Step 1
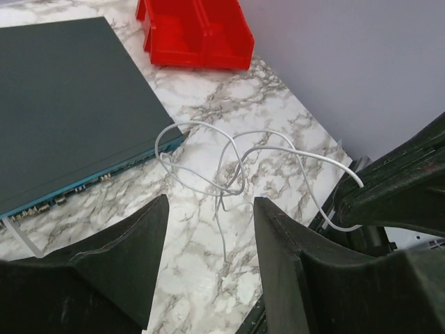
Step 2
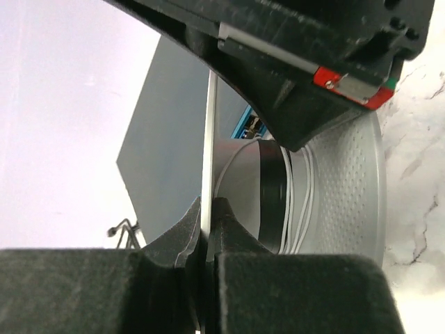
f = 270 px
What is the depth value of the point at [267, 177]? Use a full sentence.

Looking through the camera, the point at [267, 177] is about 16.0 cm away.

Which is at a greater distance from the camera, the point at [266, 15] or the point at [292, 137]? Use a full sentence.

Measured from the camera, the farther of the point at [266, 15] and the point at [292, 137] is the point at [292, 137].

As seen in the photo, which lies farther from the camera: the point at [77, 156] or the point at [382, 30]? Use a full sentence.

Of the point at [77, 156] and the point at [382, 30], the camera is farther from the point at [77, 156].

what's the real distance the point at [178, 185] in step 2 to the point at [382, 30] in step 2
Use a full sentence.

From the point at [178, 185] in step 2 to the point at [382, 30] in step 2 it is 33.7 cm.

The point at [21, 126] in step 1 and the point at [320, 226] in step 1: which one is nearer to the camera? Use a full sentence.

Looking at the point at [21, 126] in step 1 and the point at [320, 226] in step 1, what sits nearer the lens is the point at [21, 126] in step 1.

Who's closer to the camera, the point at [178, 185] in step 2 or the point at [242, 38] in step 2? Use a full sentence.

Of the point at [178, 185] in step 2 and the point at [242, 38] in step 2, the shallower in depth is the point at [242, 38] in step 2.

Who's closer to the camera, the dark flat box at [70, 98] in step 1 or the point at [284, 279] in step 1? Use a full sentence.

Depth-wise, of the dark flat box at [70, 98] in step 1 and the point at [284, 279] in step 1, the nearer is the point at [284, 279] in step 1.

